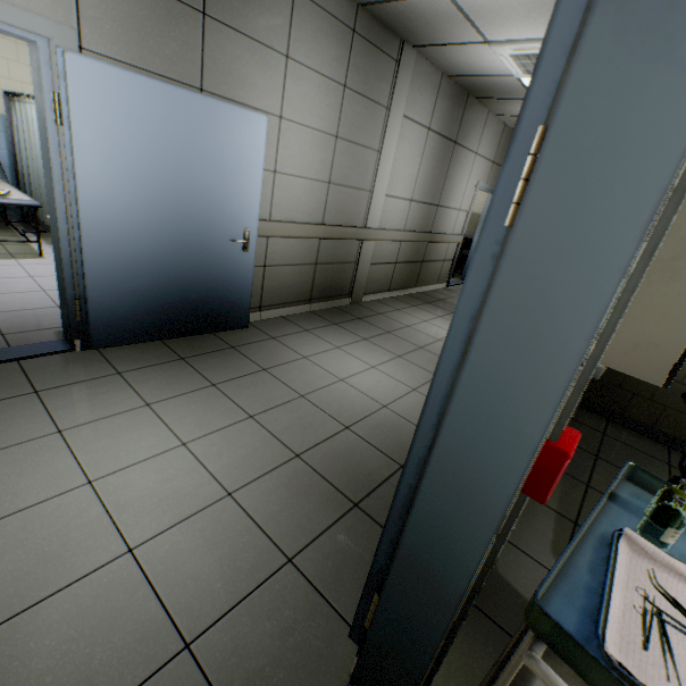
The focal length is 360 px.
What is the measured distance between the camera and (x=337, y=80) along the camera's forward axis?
3800 millimetres

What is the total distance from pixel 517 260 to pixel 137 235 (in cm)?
299

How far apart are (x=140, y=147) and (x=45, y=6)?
2.61 ft

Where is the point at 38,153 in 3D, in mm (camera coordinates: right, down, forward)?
(-4104, -2552, 4909)

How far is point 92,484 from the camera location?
1902 millimetres

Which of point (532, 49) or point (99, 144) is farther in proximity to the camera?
point (532, 49)

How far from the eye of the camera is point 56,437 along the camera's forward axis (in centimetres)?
214

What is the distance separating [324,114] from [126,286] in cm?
267

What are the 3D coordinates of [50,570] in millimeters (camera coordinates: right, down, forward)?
(-1193, 928, 1505)

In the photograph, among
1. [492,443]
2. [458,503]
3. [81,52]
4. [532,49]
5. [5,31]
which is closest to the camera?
[492,443]

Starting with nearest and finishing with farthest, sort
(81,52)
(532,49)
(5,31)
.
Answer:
1. (5,31)
2. (81,52)
3. (532,49)

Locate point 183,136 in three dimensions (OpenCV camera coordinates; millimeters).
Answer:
(-1225, -1587, 2789)

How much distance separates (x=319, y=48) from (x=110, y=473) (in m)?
4.01

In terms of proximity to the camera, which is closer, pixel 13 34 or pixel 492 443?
pixel 492 443

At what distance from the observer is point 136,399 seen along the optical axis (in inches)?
102

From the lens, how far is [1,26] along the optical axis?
2032 mm

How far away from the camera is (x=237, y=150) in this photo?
311 cm

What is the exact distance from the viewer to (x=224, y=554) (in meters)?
1.70

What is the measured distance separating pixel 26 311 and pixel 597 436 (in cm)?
543

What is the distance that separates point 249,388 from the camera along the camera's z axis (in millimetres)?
2961

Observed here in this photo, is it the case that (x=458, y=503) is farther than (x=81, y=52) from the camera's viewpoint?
No

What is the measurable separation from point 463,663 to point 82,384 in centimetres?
280

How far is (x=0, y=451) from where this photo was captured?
1.98 m
